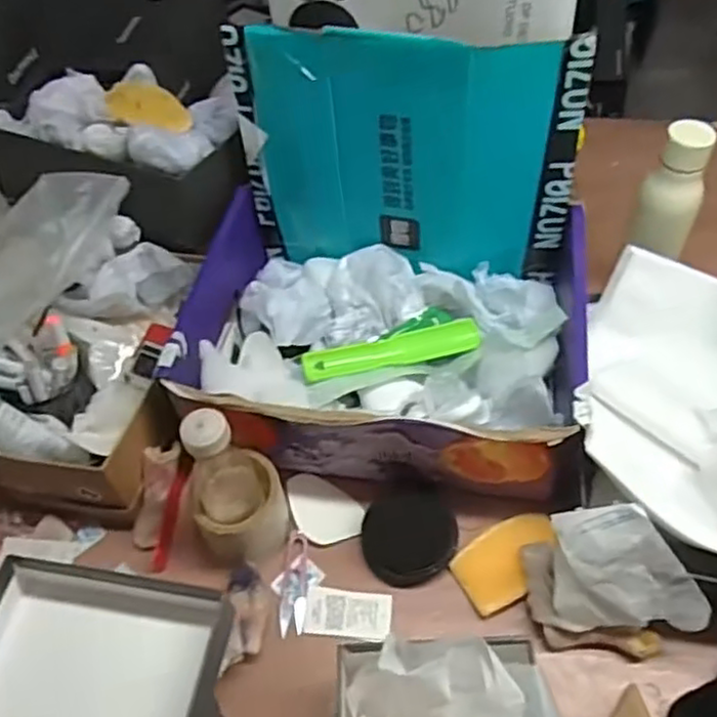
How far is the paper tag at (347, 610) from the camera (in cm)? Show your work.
Edge pixels: (304, 609), (391, 620)
Real size ≈ 8.4 cm
Size in pixels = sqrt((391 - 304)^2 + (620 - 609)^2) = 88 px
Focal length ≈ 710 px
Distance from the camera = focal length * real size / size in pixels = 710 * 8.4 / 88 = 67.8 cm
